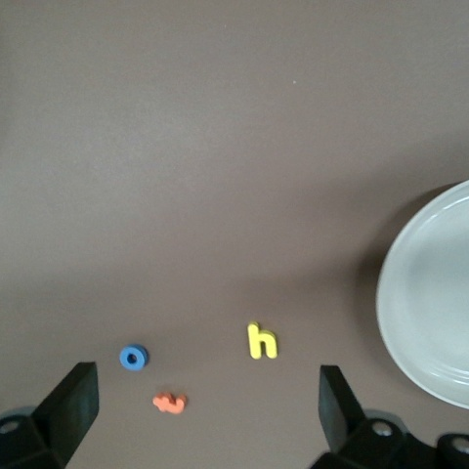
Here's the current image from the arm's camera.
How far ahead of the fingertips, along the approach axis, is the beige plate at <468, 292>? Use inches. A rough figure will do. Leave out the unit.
6
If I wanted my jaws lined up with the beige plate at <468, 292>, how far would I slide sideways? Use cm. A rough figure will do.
right by 20
